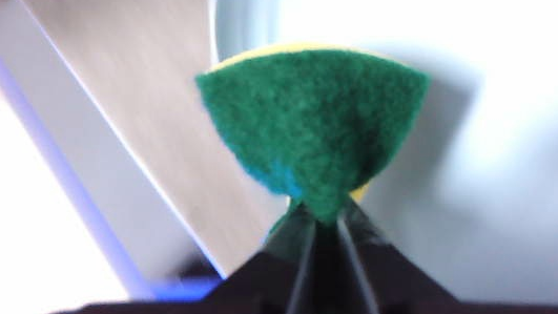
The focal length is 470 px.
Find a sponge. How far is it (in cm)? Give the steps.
Pixel: (314, 119)
Endpoints: (231, 61), (390, 159)
Size in pixels = sqrt((390 - 231)^2 + (159 - 61)^2) = 187 px
Real size ≈ 5.5 cm
Depth = focal length * real size / size in pixels = 470 * 5.5 / 187 = 13.8 cm
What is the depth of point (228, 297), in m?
0.080
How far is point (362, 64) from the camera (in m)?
0.136
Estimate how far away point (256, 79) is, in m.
0.133
